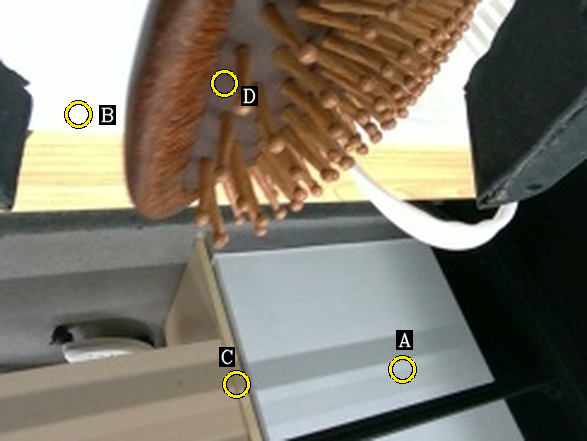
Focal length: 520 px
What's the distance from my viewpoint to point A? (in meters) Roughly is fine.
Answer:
About 1.5 m.
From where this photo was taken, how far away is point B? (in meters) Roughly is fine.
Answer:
About 0.3 m.
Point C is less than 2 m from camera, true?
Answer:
Yes.
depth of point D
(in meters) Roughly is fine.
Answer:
About 0.1 m.
